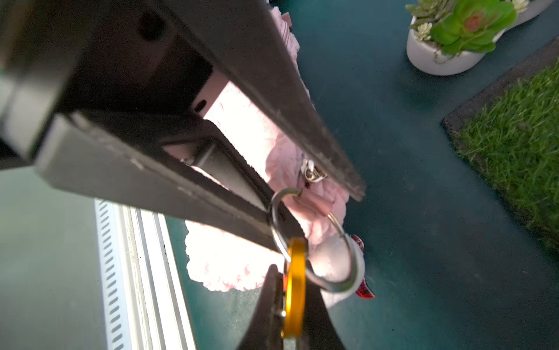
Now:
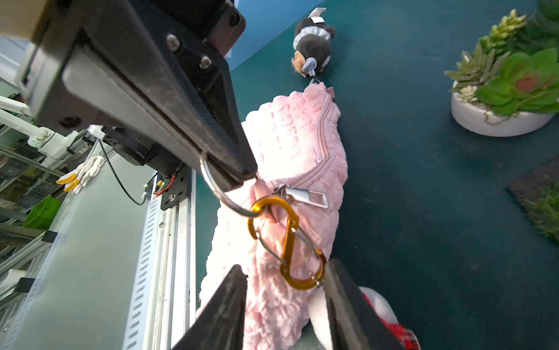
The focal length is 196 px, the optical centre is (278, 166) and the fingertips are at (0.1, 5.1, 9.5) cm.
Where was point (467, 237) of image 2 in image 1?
[407, 164]
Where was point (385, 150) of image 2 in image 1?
[344, 90]
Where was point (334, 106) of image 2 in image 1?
[293, 38]
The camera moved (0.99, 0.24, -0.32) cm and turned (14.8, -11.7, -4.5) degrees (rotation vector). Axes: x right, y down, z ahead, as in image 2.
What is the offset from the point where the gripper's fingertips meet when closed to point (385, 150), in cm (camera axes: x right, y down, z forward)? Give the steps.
Match in image 1: (344, 90)
Lens distortion: small
Without the rotation = (344, 90) rotated by (-14.8, 11.7, 4.5) degrees = (391, 147)
Parallax in x = 391 - 385 = 6 px, too small to triangulate
Estimated depth: about 25.5 cm
Right of the camera: about 13.8 cm
Down from the camera: about -1.9 cm
From the fingertips = (right, down, depth) - fingertips = (13.8, -1.9, 25.5) - (0.1, 5.1, 9.5) = (13.7, -7.0, 16.0) cm
Between the fingers? no
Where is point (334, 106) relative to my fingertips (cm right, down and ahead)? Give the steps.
Match in image 1: (293, 38)
Lens distortion: small
Without the rotation = (293, 38) rotated by (-14.8, 11.7, 4.5) degrees = (338, 101)
Parallax in y = 101 - 106 = -5 px, too small to triangulate
Estimated depth: about 26.1 cm
Right of the camera: about 7.4 cm
Down from the camera: about -7.4 cm
From the fingertips = (right, down, depth) - fingertips = (7.4, -7.4, 26.1) - (0.1, 5.1, 9.5) = (7.3, -12.5, 16.6) cm
Between the fingers? no
